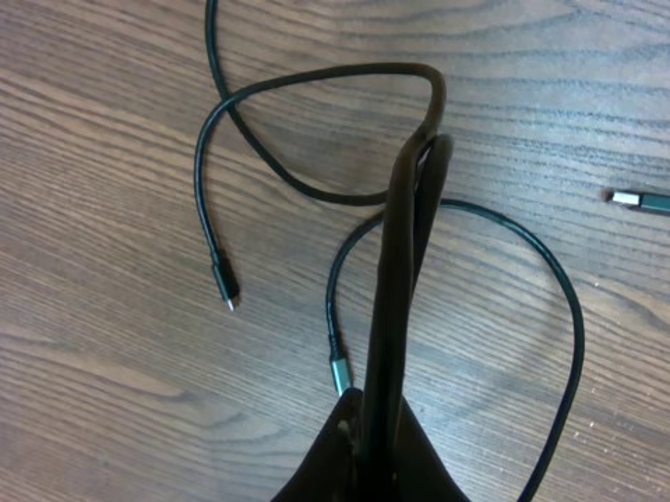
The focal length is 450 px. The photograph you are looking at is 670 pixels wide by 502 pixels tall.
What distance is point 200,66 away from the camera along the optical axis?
0.832ft

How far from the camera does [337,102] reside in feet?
0.794

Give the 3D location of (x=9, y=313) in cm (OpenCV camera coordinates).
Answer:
(-21.6, 4.2, 32.2)

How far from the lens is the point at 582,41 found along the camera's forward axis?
209 mm

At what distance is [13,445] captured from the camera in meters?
0.352

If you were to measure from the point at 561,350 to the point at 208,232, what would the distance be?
215mm

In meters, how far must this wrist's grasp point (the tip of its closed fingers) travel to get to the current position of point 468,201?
0.169

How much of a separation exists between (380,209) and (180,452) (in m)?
0.220

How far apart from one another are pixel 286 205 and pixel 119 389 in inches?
6.99

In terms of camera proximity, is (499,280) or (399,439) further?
(499,280)

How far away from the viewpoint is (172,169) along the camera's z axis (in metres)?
0.272

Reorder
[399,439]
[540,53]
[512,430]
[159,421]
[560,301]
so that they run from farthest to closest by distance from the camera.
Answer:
[159,421]
[512,430]
[560,301]
[540,53]
[399,439]

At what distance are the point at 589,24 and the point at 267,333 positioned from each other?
243 millimetres

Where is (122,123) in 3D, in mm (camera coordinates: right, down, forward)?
(-121, -73, 272)

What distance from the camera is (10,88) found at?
282 millimetres

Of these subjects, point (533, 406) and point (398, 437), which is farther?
point (533, 406)

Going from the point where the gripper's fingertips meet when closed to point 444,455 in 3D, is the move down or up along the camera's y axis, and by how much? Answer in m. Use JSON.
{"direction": "down", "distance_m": 0.095}

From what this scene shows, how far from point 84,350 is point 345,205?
0.205m

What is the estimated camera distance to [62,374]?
326 millimetres

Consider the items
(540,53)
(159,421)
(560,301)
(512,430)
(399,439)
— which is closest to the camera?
(399,439)

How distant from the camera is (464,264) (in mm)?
248

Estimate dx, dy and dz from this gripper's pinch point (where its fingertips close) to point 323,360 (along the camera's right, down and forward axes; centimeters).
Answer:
(-1.5, 3.3, 18.6)

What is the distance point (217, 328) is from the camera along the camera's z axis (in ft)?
0.955

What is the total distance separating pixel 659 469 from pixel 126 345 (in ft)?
1.121

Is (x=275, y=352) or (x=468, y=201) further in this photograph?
(x=275, y=352)

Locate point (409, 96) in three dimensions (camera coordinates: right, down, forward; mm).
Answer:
(39, -80, 233)

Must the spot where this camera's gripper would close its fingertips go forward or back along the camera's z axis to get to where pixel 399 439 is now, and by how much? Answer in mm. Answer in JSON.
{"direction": "back", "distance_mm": 26}
